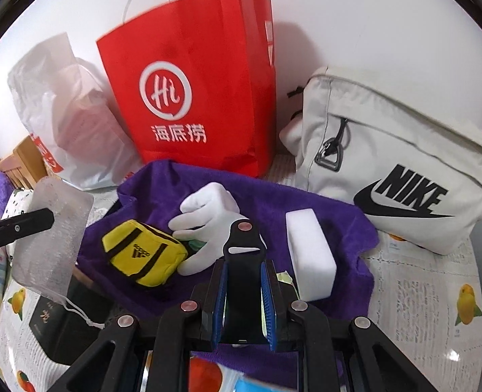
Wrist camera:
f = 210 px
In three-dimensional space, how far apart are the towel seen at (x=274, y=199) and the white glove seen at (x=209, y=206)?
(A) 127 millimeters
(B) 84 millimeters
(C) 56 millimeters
B
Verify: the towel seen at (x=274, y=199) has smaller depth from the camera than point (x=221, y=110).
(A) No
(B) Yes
A
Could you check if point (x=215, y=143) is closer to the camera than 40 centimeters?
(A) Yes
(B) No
A
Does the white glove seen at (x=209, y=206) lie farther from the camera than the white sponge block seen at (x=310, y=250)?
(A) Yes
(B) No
A
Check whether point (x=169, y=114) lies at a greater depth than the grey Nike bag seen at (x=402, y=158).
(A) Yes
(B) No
A
